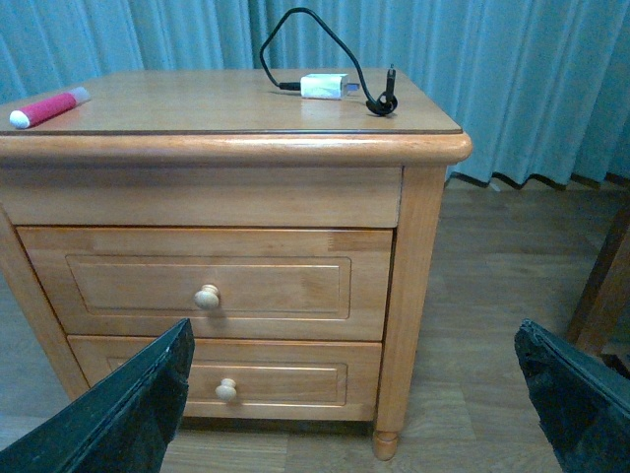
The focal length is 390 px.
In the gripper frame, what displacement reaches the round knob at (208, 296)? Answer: left 0.120 meters, down 0.183 meters and forward 0.247 meters
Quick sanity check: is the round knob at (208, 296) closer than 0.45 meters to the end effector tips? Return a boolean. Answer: true
